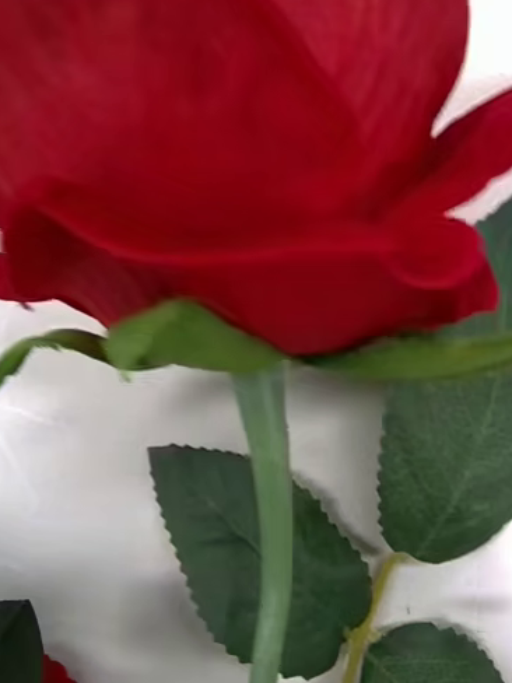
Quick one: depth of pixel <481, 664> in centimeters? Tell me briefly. It's about 11.2 cm away.
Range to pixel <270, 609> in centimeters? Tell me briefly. About 11.3 cm.
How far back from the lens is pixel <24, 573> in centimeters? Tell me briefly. It's roughly 13.0 cm from the lens.
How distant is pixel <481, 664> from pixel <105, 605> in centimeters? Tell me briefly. They're about 8.3 cm apart.
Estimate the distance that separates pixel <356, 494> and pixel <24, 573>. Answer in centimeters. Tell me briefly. Roughly 8.1 cm in a straight line.
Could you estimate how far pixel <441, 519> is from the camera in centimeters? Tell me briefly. Close to 10.7 cm.
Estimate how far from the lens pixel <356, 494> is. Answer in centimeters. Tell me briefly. It's roughly 11.5 cm from the lens.
